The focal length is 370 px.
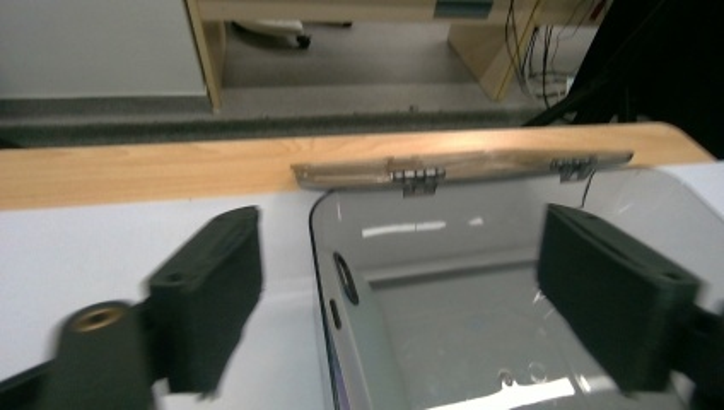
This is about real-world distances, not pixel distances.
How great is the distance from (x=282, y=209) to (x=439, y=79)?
5.176 ft

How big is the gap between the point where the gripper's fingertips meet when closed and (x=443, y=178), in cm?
10.5

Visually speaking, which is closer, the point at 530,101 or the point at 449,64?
the point at 530,101

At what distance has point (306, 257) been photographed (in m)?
0.279

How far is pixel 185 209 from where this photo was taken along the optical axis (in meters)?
0.296

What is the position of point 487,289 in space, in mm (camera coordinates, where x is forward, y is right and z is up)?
(275, 93, -63)

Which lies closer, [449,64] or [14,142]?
[14,142]

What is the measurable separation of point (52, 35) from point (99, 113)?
281 millimetres

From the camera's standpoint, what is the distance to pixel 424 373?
0.230 metres

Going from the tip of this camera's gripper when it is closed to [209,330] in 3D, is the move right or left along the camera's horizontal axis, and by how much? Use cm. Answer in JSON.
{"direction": "left", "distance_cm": 3.8}

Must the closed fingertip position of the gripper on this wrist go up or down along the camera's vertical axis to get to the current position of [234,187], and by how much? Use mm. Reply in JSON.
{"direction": "up", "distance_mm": 24}

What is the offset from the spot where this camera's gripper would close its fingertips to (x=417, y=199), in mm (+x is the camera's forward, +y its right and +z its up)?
(100, 22, 11)

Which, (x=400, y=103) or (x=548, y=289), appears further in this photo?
(x=400, y=103)

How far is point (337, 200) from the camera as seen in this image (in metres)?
0.196

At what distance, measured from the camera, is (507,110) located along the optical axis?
1599mm

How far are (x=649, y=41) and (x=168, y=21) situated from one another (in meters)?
1.455

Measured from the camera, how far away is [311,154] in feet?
1.257

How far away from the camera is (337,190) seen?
0.196 m

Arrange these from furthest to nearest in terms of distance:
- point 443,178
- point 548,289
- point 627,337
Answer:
point 443,178 → point 548,289 → point 627,337

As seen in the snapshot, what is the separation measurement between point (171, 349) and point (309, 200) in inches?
10.00

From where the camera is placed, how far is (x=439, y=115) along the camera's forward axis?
60.12 inches

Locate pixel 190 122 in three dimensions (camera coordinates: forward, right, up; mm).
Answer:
(1350, -630, 304)

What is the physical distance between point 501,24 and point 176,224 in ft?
5.233

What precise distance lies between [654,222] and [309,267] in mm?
236

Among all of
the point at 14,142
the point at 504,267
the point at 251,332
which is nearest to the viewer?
the point at 251,332

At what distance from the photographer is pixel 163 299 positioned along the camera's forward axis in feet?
0.205

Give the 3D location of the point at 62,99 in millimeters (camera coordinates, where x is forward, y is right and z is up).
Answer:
(1249, -1021, 358)
